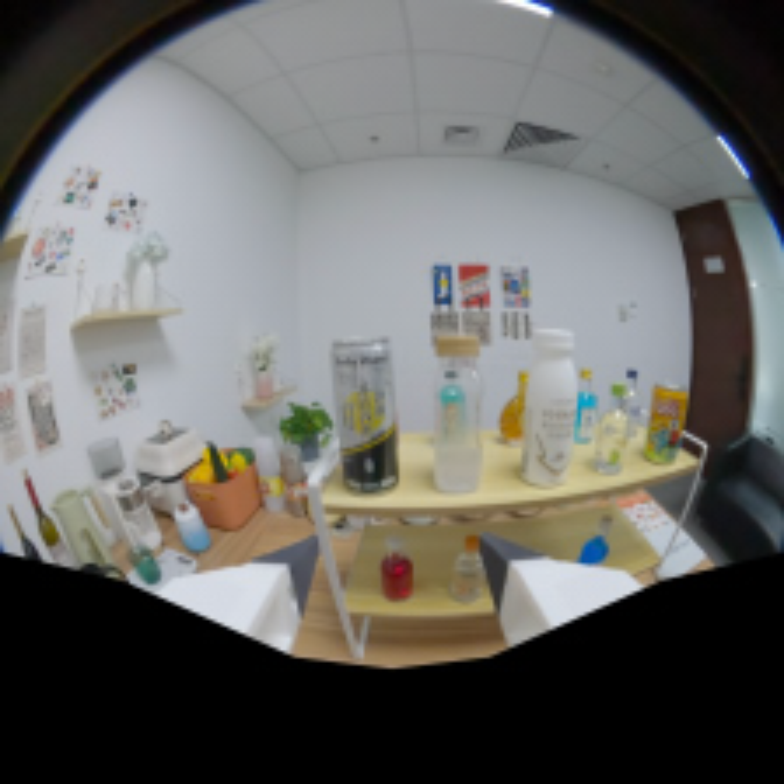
[request] If you spun the picture half a turn, which of the red can located at (x=397, y=575) or the dark can located at (x=365, y=418) would sit higher in the frame?
A. the red can
B. the dark can
[reply] A.
[request] Someone directly in front of the camera, looking back at it, wants to face the orange basket located at (x=225, y=491). Should they turn left or right?
A. right
B. left
[reply] A.
[request] Which side of the dark can located at (x=365, y=418), left or right in the camera view, faces away from the white bottle located at (x=551, y=411)?
A. right
B. left
[reply] B.
[request] Suppose the image is cut down the middle and the two halves trade places. Would the part of the orange basket located at (x=225, y=491) then sit in the right-hand half?
A. yes
B. no
[reply] A.
[request] Counting pixel columns from the left edge, does the white bottle located at (x=551, y=411) sit in a higher-numbered column than the dark can located at (x=365, y=418)?
A. yes
B. no
[reply] A.
